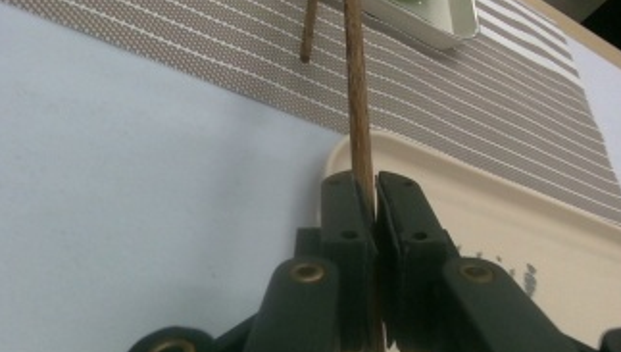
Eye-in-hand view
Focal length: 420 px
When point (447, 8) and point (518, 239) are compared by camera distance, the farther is point (447, 8).
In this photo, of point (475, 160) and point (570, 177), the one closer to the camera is point (475, 160).
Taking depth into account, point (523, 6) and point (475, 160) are 238mm apart.
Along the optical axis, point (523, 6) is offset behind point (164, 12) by 199mm.
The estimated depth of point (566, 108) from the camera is 328mm.
